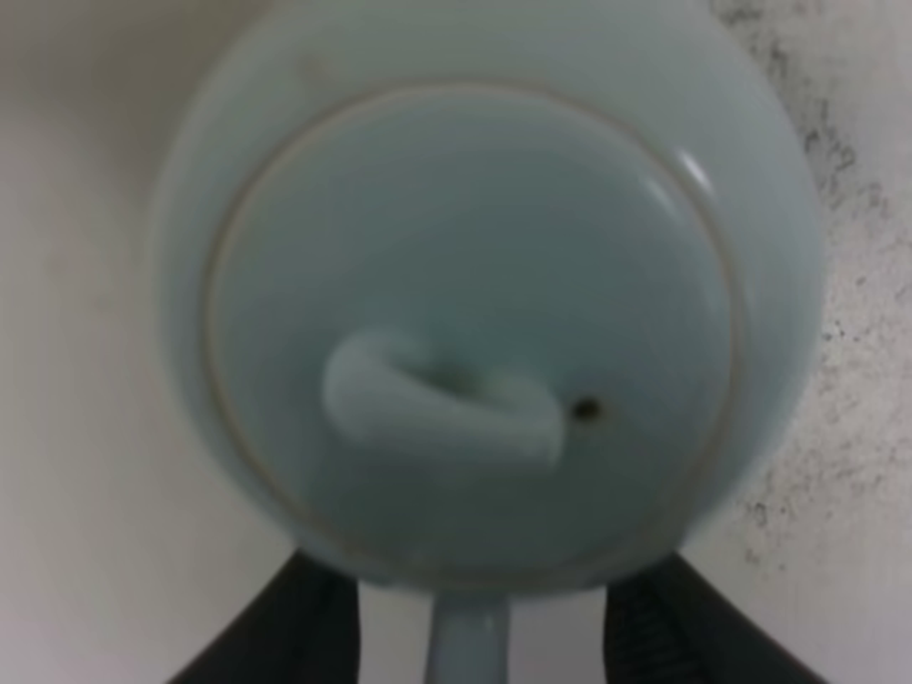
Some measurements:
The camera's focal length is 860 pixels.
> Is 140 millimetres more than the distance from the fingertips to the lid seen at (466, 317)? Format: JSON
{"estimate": true}
